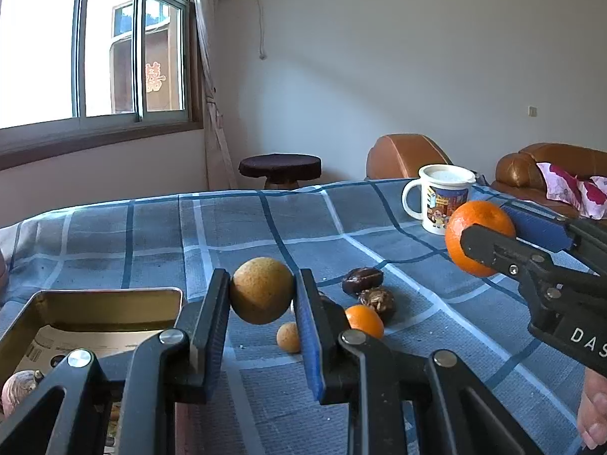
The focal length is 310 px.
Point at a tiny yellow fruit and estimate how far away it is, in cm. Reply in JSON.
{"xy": [288, 337], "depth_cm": 22.4}
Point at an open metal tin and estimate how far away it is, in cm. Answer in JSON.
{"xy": [55, 319], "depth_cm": 23.3}
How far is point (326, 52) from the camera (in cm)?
235.5
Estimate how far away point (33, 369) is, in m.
0.174
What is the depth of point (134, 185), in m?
1.724
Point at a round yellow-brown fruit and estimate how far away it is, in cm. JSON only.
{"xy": [261, 289], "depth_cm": 10.7}
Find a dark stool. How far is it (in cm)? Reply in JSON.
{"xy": [279, 168], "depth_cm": 217.9}
